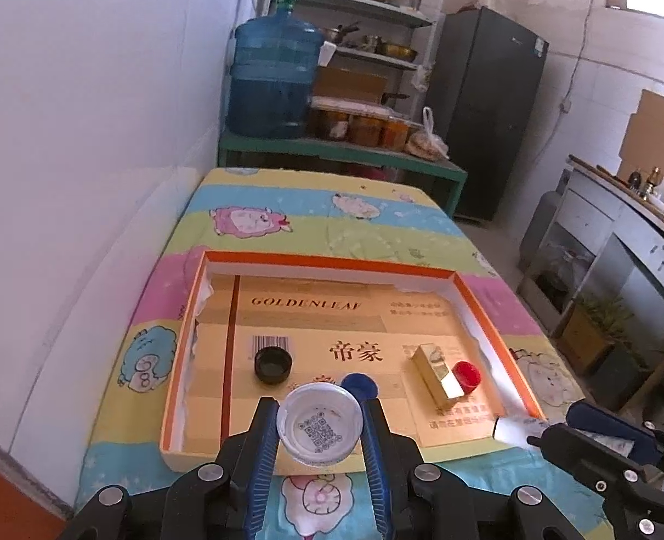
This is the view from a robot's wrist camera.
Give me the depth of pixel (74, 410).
about 0.168 metres

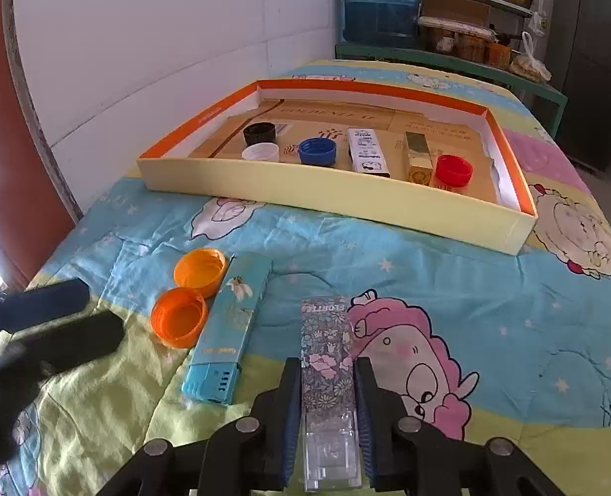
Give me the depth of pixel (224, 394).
about 0.113 metres

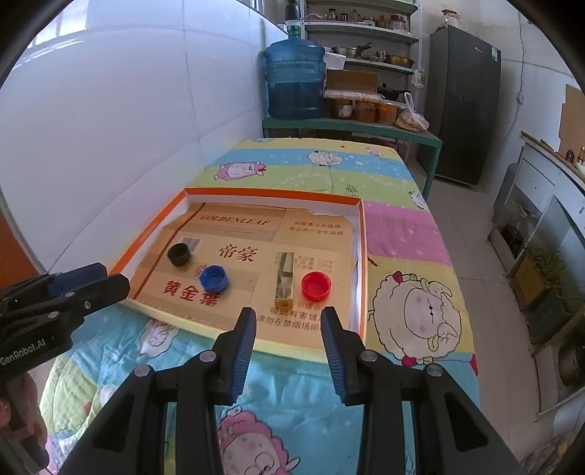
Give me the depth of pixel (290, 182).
about 0.418 metres

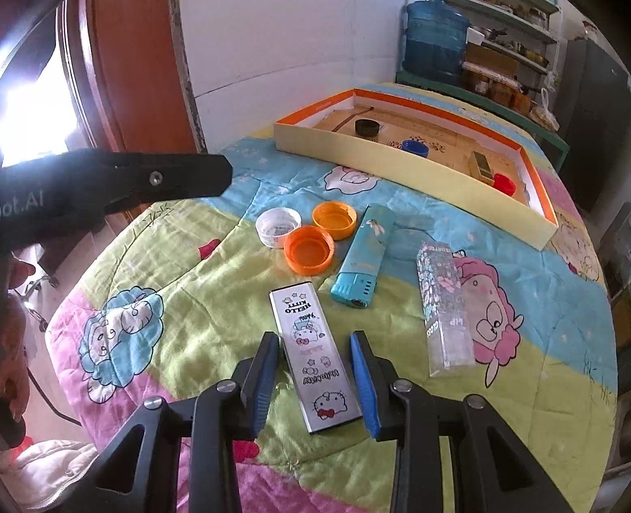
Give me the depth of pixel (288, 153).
about 0.255 metres

